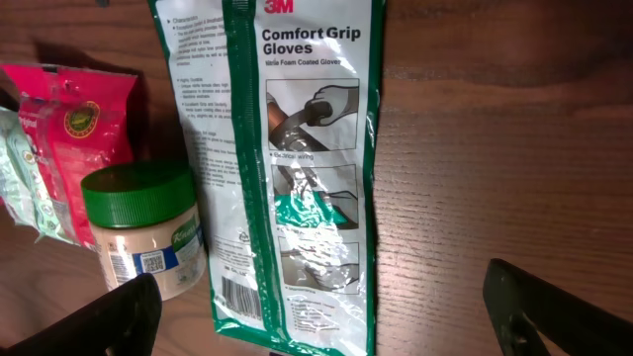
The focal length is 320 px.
If a level laser beam moves upward across the image from its bottom, which of the jar or the red snack pouch does it cross first?
[A] the jar
[B] the red snack pouch
-> A
In a selfie-style mirrored version of this photo, is the jar on the left side?
[A] no
[B] yes
-> A
